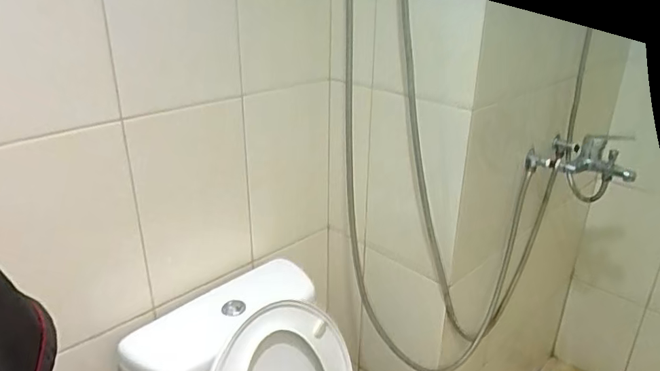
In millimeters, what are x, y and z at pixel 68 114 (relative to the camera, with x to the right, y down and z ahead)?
(-487, -132, 922)

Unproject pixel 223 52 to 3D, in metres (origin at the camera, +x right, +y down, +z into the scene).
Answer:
(-0.151, -0.188, 0.703)

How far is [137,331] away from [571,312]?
4.950 ft

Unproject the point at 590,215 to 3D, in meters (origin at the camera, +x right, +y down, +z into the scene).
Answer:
(0.838, 0.097, 1.593)

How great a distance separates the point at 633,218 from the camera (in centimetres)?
153.8

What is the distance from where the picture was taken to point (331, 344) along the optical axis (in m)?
1.013

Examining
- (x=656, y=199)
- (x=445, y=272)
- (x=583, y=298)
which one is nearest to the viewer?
(x=445, y=272)

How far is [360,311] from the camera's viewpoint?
1313 mm

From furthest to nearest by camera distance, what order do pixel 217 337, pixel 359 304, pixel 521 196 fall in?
1. pixel 359 304
2. pixel 521 196
3. pixel 217 337

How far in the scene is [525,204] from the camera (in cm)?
117.5

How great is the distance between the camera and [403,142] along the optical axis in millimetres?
1040

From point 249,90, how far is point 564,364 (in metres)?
1.622

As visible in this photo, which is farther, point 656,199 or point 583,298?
point 583,298

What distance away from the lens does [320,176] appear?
120.6 cm

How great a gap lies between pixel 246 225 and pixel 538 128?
0.736 meters

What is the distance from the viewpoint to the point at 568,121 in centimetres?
119.9

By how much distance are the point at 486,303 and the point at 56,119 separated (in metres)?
1.031

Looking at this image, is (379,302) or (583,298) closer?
(379,302)

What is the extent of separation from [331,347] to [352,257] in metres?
0.279

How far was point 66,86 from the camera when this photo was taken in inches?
35.51

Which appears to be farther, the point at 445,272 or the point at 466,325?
the point at 466,325

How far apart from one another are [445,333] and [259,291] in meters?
0.455

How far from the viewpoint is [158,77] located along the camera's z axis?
0.858 m
